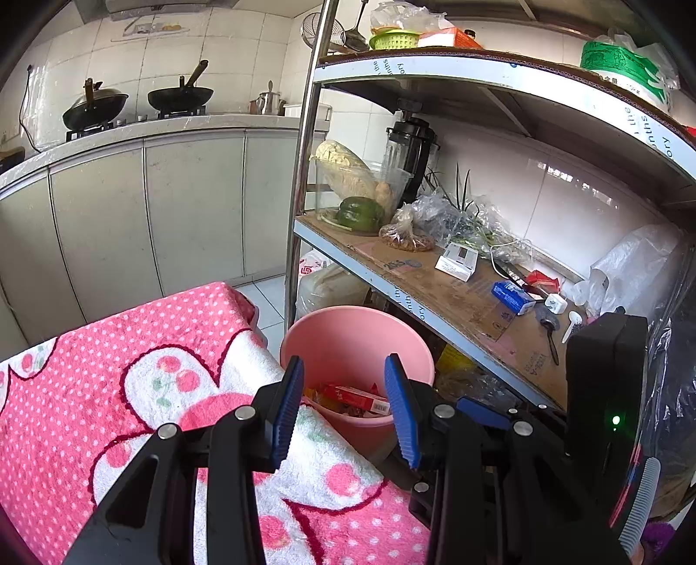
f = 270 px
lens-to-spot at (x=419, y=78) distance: 30.6 centimeters
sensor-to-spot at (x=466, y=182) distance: 66.9 centimeters
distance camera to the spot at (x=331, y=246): 56.8 centimeters
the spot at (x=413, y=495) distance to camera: 9.9 centimeters
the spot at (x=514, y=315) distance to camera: 39.6 centimeters
